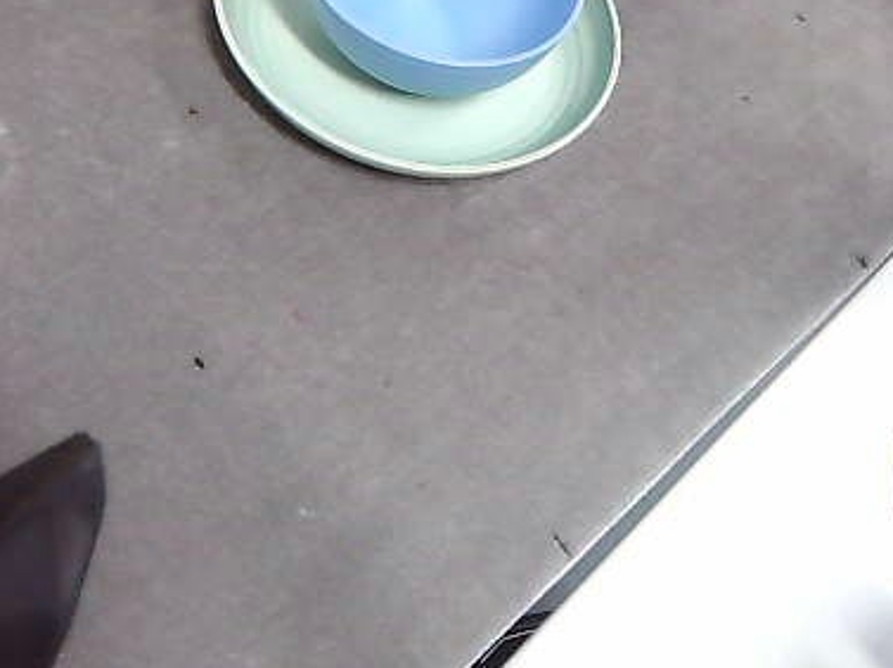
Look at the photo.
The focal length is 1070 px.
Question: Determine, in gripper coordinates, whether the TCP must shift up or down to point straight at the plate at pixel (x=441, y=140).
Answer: Down.

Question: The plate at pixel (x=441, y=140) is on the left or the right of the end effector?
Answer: Left.

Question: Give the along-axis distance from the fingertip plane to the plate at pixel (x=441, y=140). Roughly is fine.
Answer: 0.38 metres.

